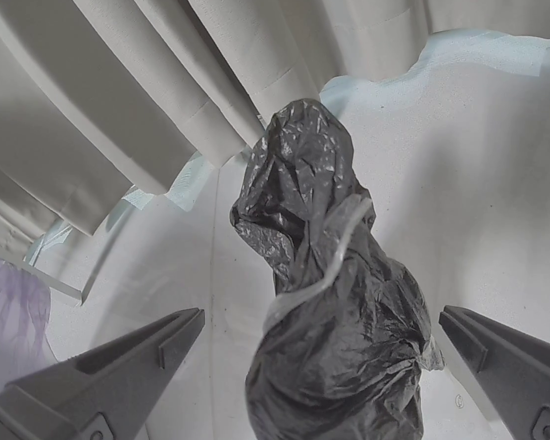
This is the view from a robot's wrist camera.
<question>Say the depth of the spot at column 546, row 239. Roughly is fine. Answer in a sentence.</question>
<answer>The range from the camera to the spot at column 546, row 239 is 14 cm.</answer>
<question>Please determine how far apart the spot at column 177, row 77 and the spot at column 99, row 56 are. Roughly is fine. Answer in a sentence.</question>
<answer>The distance from the spot at column 177, row 77 to the spot at column 99, row 56 is 13 cm.</answer>
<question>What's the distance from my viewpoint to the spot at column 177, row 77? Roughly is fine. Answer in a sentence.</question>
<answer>The range from the camera to the spot at column 177, row 77 is 25 cm.</answer>
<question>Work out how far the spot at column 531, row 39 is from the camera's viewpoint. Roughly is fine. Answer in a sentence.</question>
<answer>Along the camera's viewing axis, the spot at column 531, row 39 is 20 cm out.</answer>
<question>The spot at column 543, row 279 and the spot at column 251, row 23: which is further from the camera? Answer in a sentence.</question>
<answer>Depth comparison of the spot at column 543, row 279 and the spot at column 251, row 23: the farther is the spot at column 251, row 23.</answer>
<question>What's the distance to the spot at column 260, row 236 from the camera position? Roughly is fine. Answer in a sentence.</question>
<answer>The spot at column 260, row 236 appears at a camera distance of 8 cm.</answer>
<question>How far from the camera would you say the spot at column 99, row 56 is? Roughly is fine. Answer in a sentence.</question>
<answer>In camera coordinates, the spot at column 99, row 56 has a depth of 26 cm.</answer>
